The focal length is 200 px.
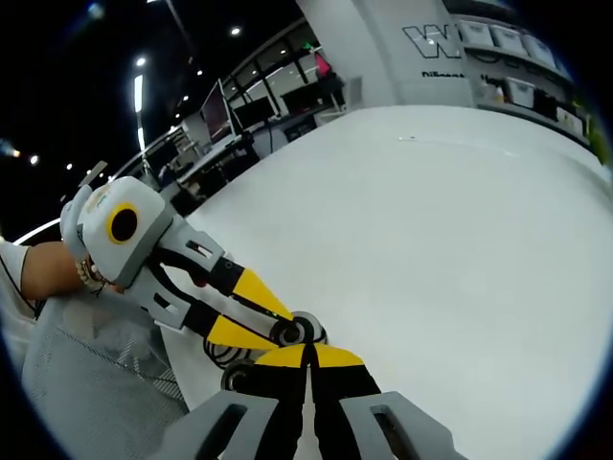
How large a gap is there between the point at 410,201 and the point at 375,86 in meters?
1.99

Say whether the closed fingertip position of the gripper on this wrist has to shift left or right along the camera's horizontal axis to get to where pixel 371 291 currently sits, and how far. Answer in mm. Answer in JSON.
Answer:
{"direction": "right", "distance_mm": 47}

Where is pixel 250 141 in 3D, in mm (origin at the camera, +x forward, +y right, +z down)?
(691, -227, -395)

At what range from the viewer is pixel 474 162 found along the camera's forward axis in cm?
23.6

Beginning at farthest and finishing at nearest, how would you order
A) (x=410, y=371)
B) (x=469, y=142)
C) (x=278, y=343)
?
(x=469, y=142), (x=278, y=343), (x=410, y=371)

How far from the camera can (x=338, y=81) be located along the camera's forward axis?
169.9cm

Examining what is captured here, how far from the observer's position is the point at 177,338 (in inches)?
7.44

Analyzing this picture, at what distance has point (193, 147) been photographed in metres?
3.34

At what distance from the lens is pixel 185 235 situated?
140mm

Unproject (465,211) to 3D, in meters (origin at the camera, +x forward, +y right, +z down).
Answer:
(0.178, 0.176, -0.036)

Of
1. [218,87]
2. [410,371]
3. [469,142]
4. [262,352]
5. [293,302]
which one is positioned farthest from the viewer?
[218,87]

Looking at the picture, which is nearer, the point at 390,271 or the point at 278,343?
the point at 278,343

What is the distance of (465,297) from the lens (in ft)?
0.39

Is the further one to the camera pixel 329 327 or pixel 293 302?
pixel 293 302

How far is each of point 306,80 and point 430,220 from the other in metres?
3.68

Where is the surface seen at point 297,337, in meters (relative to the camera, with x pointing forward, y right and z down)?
(0.129, -0.008, 0.065)

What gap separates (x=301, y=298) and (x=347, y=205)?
14.1 cm

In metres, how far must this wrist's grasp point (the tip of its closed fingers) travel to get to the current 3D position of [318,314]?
0.04

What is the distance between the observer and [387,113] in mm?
648

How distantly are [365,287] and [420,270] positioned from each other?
0.05 metres

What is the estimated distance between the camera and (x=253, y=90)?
3.29 m

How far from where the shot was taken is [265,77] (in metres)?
2.95

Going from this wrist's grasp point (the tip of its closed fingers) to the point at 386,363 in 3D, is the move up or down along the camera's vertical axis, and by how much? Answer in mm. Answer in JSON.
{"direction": "down", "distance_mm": 19}

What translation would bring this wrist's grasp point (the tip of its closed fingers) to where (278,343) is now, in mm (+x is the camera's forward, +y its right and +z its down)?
(4, -26, 9)

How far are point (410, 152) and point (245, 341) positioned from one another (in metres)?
0.39

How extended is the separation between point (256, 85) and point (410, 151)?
441.9 centimetres

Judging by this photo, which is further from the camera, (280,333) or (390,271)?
(390,271)
